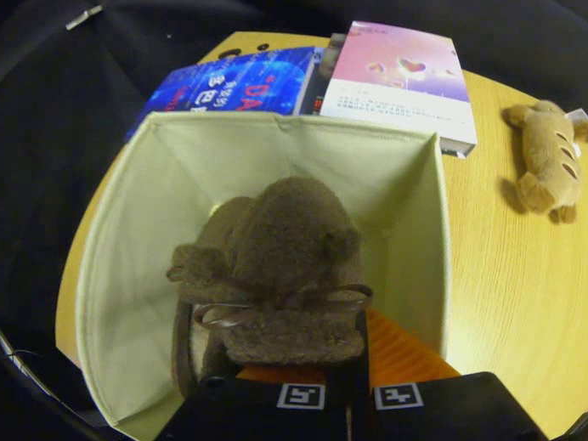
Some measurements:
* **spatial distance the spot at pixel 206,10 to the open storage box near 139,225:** 26.1 in.
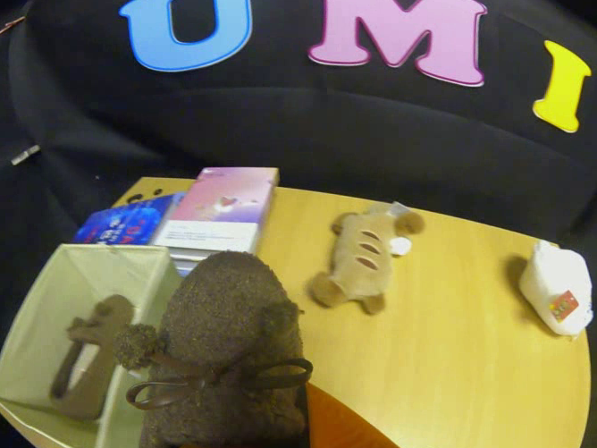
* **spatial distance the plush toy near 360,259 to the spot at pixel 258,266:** 11.2 in.
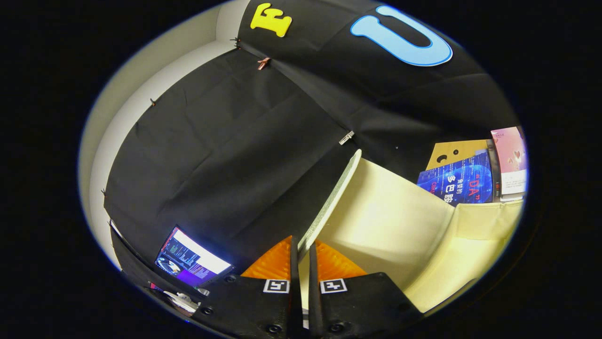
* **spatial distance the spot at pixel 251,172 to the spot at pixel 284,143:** 8.6 in.
